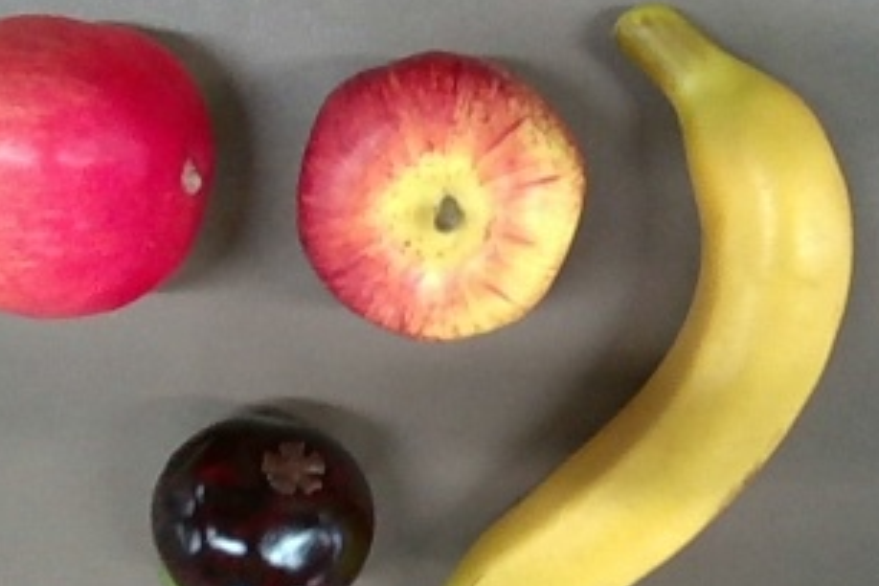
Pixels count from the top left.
The apple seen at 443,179 doesn't move. Which way, right or left, does the banana need to travel in the image to reach it?
=> Left
Looking through the camera, how would the bright red fruit seen at 47,150 have to move, left/right, up/down and forward/back, to end up at the apple seen at 443,179?
=> Right: 89 mm, then down: 6 mm, then forward: 8 mm
Would you say the apple is wider than 34 mm? Answer yes or no.
=> Yes
Which horizontal direction in the frame leads the dark fruit seen at 265,515 to the banana?
=> Right
For moving the dark fruit seen at 265,515 to the bright red fruit seen at 47,150, state the direction in the image: up or down.
=> Up
